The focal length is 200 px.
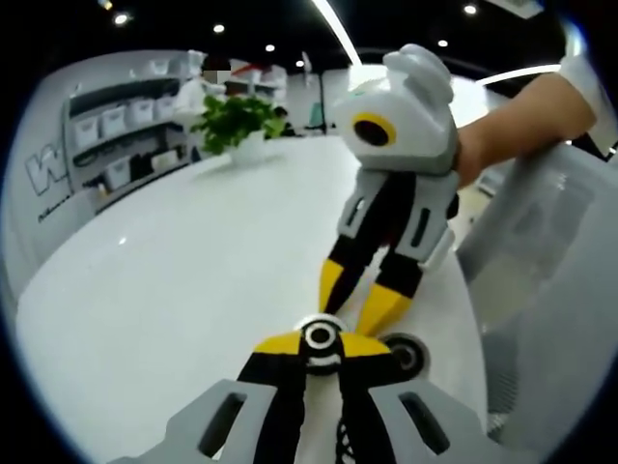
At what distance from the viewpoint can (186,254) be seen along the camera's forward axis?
240mm

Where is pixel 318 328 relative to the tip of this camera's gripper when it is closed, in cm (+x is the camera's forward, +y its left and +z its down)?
(0.9, 0.2, 0.0)

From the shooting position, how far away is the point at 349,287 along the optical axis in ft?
0.50

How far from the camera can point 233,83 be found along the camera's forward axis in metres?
2.28

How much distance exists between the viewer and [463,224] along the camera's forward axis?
1.73 m

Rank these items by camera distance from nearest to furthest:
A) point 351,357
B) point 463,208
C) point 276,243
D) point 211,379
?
point 351,357 < point 211,379 < point 276,243 < point 463,208

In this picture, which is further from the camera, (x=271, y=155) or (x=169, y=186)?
(x=271, y=155)

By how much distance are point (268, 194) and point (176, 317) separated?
306 millimetres

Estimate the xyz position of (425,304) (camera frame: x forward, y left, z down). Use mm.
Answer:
(159, -98, 59)

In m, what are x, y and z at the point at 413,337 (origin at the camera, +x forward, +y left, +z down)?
(0.115, -0.066, 0.067)

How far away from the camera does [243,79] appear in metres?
2.42

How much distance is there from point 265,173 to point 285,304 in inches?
19.12

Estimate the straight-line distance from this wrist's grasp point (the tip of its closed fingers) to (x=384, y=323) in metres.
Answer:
0.04

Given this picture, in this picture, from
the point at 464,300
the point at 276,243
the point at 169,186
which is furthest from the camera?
the point at 169,186

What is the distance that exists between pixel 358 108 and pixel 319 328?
13.5 cm

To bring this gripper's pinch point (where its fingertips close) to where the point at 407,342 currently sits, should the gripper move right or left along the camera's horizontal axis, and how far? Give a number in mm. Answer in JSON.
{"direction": "right", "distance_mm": 56}

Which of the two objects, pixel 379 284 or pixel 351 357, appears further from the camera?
pixel 379 284

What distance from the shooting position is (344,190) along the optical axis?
40.2 cm

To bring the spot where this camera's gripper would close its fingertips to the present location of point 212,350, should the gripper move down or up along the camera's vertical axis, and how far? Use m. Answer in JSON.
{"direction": "down", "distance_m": 0.030}

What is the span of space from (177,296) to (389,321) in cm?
20.4

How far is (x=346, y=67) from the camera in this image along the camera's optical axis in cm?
361.7

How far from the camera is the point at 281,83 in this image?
3.36 m

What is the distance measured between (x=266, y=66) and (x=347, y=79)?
1.99 m

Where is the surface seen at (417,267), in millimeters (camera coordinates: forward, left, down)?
(110, -60, 17)

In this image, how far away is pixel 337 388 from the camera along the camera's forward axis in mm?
107

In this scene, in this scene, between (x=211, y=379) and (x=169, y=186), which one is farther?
(x=169, y=186)

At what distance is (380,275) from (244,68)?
408.7cm
